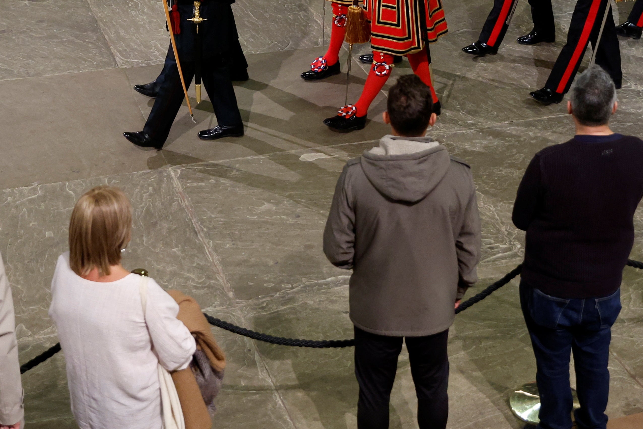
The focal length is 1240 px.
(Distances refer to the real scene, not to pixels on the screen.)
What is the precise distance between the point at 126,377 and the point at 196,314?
0.28 metres

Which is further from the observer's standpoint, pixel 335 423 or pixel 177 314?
pixel 335 423

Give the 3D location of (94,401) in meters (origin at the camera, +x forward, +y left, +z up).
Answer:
(3.60, 0.63, -0.52)

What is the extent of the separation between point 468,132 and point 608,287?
9.54ft

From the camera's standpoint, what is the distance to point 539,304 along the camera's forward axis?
404 cm

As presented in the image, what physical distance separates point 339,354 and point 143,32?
365 centimetres

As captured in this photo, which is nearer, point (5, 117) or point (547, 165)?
point (547, 165)

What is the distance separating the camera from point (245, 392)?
4.89 metres

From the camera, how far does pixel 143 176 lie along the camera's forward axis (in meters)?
6.41

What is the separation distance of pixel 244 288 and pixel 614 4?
9.98 ft

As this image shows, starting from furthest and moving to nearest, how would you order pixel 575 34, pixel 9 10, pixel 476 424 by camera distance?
pixel 9 10 > pixel 575 34 > pixel 476 424

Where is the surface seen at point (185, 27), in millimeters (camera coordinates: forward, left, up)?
(6360, 687, 950)

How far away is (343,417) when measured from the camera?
186 inches

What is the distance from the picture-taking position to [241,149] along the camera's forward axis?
22.0ft

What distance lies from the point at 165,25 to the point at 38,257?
2.87 metres

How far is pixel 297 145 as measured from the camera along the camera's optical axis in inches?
265

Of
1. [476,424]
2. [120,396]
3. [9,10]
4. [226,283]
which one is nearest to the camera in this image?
[120,396]

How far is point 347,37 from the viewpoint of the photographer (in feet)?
21.9

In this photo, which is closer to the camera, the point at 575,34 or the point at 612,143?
the point at 612,143

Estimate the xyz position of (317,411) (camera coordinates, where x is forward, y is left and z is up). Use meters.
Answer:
(4.77, 0.01, -0.75)

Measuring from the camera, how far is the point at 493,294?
546cm

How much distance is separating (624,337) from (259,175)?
2.17 metres

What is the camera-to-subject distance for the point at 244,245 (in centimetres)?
583
